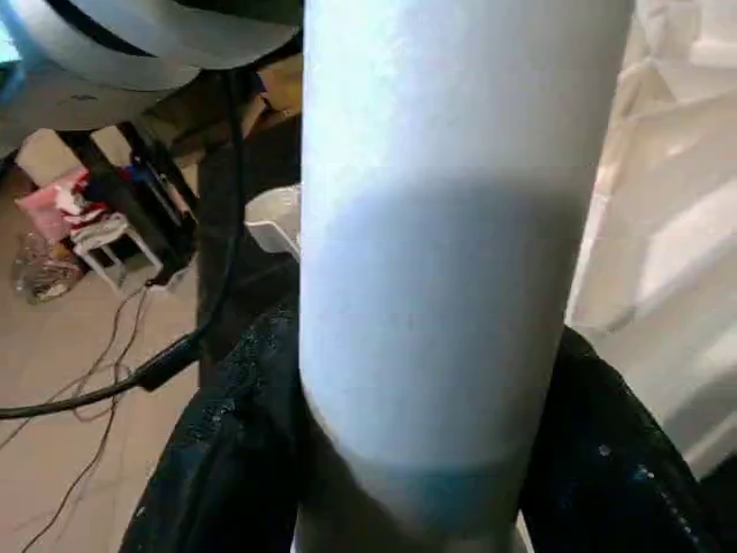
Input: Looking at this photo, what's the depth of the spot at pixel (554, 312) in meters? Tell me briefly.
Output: 0.065 m or so.
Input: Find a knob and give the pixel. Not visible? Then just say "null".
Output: null
